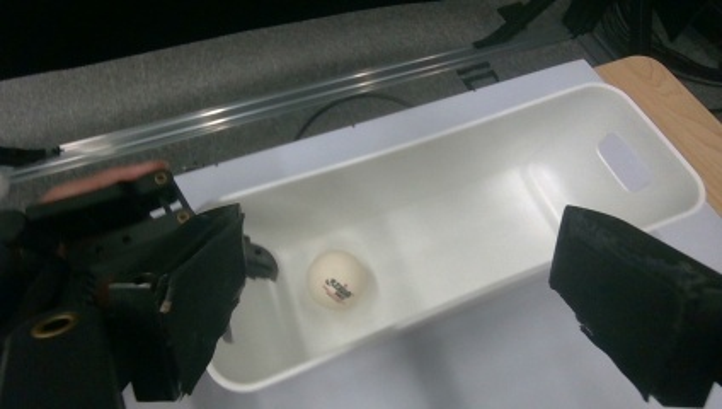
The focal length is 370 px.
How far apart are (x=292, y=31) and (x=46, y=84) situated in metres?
0.860

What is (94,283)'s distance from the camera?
145 millimetres

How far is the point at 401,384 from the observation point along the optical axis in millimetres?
248

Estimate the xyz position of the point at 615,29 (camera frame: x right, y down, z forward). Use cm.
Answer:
(83.2, -56.8, 119.7)

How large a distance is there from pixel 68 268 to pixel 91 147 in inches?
49.69

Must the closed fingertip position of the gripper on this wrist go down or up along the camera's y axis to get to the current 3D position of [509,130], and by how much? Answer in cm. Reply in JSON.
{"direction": "up", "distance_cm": 5.6}

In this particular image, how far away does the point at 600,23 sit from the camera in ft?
4.108

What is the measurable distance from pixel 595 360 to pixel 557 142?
159 mm

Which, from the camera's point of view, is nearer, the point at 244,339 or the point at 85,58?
the point at 244,339

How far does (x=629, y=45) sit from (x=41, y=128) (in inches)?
74.13

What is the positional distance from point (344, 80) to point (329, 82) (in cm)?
5.1

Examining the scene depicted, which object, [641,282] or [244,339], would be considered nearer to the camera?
[641,282]

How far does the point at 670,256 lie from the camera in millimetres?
65

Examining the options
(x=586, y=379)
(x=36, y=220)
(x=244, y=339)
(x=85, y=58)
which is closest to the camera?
(x=36, y=220)

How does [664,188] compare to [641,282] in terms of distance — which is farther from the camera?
[664,188]

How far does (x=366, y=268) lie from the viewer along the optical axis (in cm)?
28.2

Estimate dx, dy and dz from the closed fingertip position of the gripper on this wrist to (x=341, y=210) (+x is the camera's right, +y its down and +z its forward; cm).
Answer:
(-2.2, -0.2, 14.9)

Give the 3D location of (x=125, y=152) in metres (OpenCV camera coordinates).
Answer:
(-0.735, -0.161, 1.150)

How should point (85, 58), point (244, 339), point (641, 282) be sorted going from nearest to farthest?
1. point (641, 282)
2. point (244, 339)
3. point (85, 58)

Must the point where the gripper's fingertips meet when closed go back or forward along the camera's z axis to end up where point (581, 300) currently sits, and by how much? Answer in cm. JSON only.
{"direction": "back", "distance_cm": 3.2}

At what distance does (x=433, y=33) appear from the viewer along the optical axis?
134.3cm

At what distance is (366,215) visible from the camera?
0.285 m

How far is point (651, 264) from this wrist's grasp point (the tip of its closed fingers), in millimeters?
64

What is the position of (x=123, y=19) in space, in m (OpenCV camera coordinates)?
(-0.664, -0.517, 1.029)

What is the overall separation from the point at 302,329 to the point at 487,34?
1.378 m

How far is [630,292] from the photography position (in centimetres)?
6.8

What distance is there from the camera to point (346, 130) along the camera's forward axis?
0.343 meters
